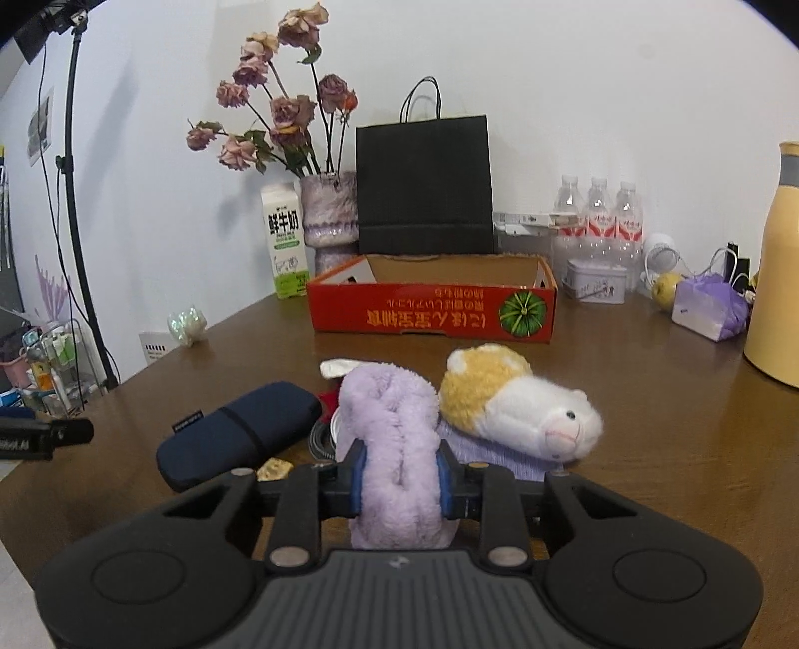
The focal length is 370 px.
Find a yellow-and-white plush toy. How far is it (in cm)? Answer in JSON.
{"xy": [492, 397], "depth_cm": 24.2}
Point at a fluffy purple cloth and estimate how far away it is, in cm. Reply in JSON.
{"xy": [387, 404], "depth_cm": 14.8}
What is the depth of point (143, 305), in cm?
108.8
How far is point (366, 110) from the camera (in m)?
0.67
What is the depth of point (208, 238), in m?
0.91
